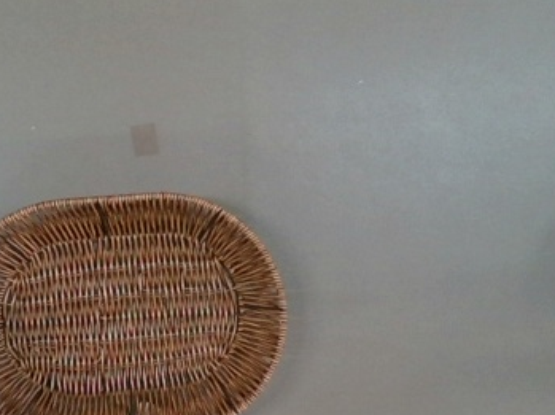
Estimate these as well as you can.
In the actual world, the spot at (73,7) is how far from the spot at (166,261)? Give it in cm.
approximately 24.3 centimetres
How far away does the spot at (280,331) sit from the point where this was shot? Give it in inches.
approximately 21.7 inches
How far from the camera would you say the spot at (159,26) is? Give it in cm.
approximately 56.9 centimetres
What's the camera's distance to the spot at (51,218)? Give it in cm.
approximately 52.8 centimetres
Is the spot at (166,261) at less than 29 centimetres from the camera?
nope
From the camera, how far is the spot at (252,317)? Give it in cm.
approximately 56.8 centimetres
